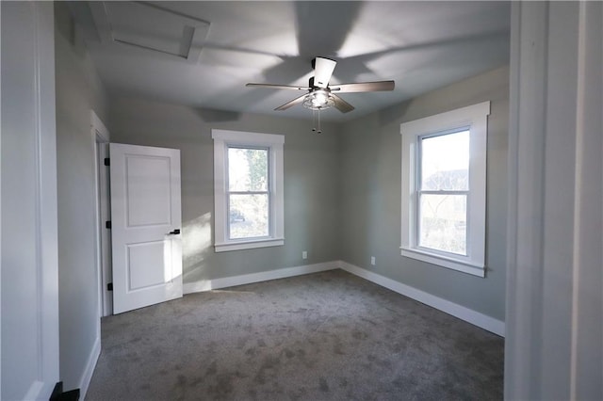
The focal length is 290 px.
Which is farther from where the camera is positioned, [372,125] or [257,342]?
[372,125]

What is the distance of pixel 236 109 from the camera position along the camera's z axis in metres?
4.03

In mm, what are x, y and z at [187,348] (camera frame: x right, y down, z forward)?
(-1032, 1338, 2590)

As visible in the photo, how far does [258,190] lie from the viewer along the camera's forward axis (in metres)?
4.45

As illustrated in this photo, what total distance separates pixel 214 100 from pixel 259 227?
6.42 feet

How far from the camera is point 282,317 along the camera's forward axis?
319 cm

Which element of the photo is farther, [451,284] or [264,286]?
[264,286]

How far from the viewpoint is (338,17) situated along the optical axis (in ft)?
6.25

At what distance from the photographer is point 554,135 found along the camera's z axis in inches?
15.3

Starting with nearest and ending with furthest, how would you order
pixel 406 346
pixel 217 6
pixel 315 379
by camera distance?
pixel 217 6 → pixel 315 379 → pixel 406 346

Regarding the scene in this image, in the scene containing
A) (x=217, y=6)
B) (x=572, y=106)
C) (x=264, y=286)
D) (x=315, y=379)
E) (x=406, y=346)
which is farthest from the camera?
(x=264, y=286)

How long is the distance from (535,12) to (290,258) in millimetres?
4435

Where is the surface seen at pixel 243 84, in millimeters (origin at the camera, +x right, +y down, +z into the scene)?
(-624, -1254, 3094)

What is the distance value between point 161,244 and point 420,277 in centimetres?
326

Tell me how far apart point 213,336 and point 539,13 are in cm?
311

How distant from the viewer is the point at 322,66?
2.31 metres

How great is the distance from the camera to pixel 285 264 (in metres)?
4.60

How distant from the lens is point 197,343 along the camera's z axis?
268cm

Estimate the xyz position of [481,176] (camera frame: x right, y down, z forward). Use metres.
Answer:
(1.84, -0.25, 2.94)

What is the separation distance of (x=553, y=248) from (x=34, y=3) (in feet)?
3.58

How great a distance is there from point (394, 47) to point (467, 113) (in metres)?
1.27

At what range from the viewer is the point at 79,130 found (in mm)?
2043

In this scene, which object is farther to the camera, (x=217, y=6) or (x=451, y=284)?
(x=451, y=284)
